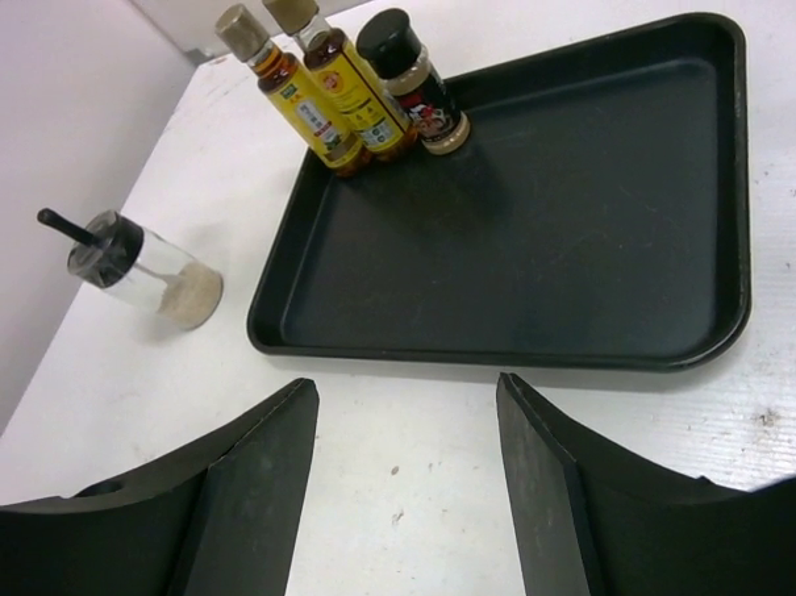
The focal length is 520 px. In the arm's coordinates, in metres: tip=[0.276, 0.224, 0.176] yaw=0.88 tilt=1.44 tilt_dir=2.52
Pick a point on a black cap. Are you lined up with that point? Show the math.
Black cap: at (387, 40)
Where the gripper would land if lowered vertically: (564, 493)
Offset right in the picture ≈ -0.040 m
Offset up in the picture ≈ 0.268 m
Picture right, in the arm's axes = (cos(yaw), sin(yaw)) = (cos(0.88), sin(0.88)) = (0.637, 0.771)
Picture up, in the arm's axes = (-sin(yaw), cos(yaw)) = (-0.771, 0.637)
Move = offset right * picture right + offset up * picture up = -0.040 * (0.637, 0.771) + 0.268 * (-0.771, 0.637) = (-0.232, 0.140) m
New position = tip + move = (0.276, 0.224) + (-0.232, 0.140) = (0.044, 0.364) m
Length of the move = sqrt((-0.232)^2 + 0.140^2) = 0.271 m
Lined up (within 0.02 m)? 0.271 >= 0.02, so no
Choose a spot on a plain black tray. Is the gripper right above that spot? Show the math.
Plain black tray: at (576, 237)
Where the gripper would land if lowered vertically: (564, 493)
Offset right in the picture ≈ 0.034 m
Offset up in the picture ≈ 0.151 m
Picture right, in the arm's axes = (cos(yaw), sin(yaw)) = (cos(0.88), sin(0.88)) = (0.637, 0.771)
Picture up, in the arm's axes = (-sin(yaw), cos(yaw)) = (-0.771, 0.637)
Move = offset right * picture right + offset up * picture up = 0.034 * (0.637, 0.771) + 0.151 * (-0.771, 0.637) = (-0.095, 0.122) m
New position = tip + move = (0.276, 0.224) + (-0.095, 0.122) = (0.181, 0.346) m
Length of the move = sqrt((-0.095)^2 + 0.122^2) = 0.155 m
Lined up (within 0.02 m)? 0.155 >= 0.02, so no
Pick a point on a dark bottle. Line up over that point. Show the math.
Dark bottle: at (344, 75)
Where the gripper would land if lowered vertically: (564, 493)
Offset right in the picture ≈ -0.086 m
Offset up in the picture ≈ 0.283 m
Picture right, in the arm's axes = (cos(yaw), sin(yaw)) = (cos(0.88), sin(0.88)) = (0.637, 0.771)
Picture up, in the arm's axes = (-sin(yaw), cos(yaw)) = (-0.771, 0.637)
Move = offset right * picture right + offset up * picture up = -0.086 * (0.637, 0.771) + 0.283 * (-0.771, 0.637) = (-0.273, 0.114) m
New position = tip + move = (0.276, 0.224) + (-0.273, 0.114) = (0.003, 0.338) m
Length of the move = sqrt((-0.273)^2 + 0.114^2) = 0.296 m
Lined up before the move (within 0.02 m)? 0.296 >= 0.02, so no
